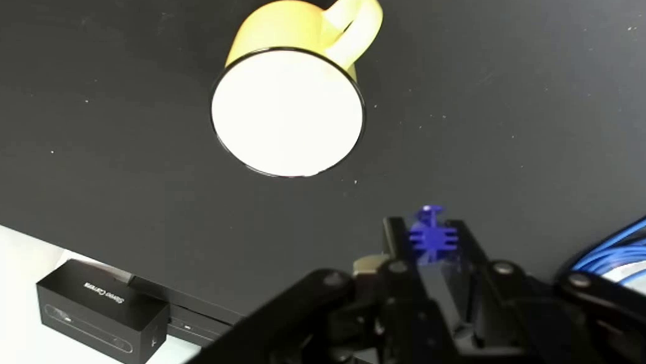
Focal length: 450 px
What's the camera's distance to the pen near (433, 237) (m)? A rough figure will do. Maybe 0.15 meters.
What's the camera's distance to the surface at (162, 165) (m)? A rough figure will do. Maybe 0.42 meters.
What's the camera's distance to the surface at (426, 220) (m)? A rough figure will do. Maybe 0.16 meters.
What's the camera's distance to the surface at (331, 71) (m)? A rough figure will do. Maybe 0.26 meters.
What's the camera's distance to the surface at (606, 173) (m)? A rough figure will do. Maybe 0.42 meters.
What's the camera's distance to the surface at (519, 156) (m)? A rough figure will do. Maybe 0.41 meters.
